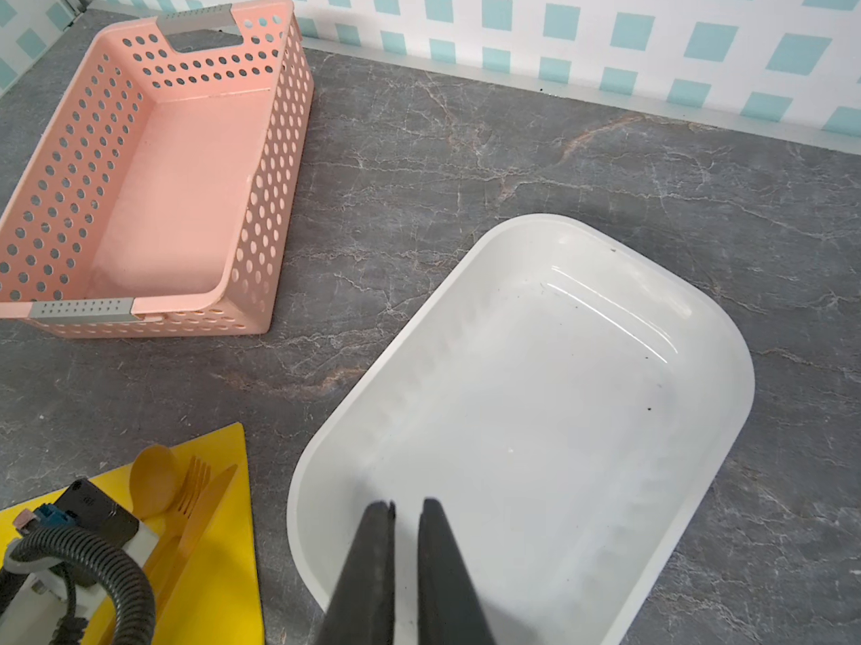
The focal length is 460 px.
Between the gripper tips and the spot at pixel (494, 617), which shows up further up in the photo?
The gripper tips are further up in the photo.
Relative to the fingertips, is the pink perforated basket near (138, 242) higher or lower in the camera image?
In the camera image, the pink perforated basket near (138, 242) appears higher than the fingertips.
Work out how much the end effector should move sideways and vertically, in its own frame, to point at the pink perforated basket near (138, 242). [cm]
The gripper should go 24.6 cm to the left and 8.1 cm down.
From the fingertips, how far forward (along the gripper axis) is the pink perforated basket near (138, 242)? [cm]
About 33.7 cm, forward only.
